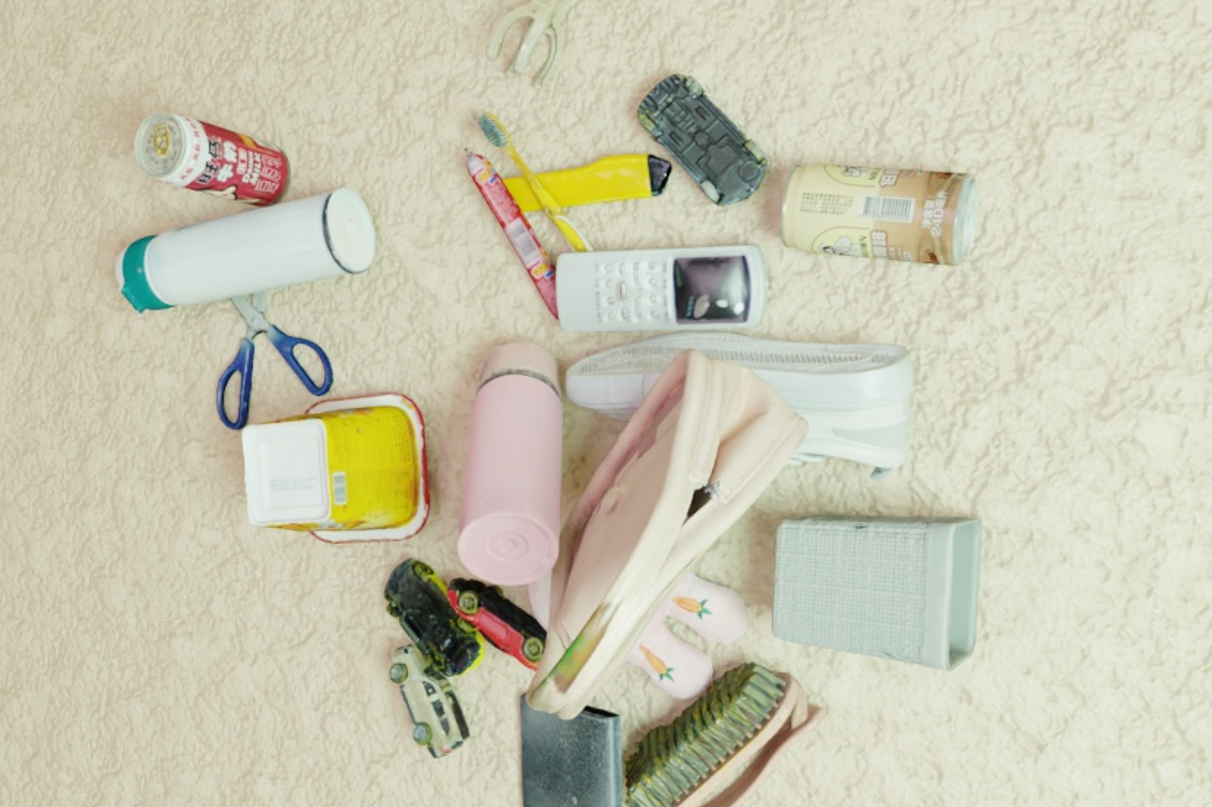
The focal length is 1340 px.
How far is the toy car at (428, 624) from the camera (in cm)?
103.6
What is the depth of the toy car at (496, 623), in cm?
100.0
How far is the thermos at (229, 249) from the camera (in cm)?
108.4
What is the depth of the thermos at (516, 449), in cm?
92.8
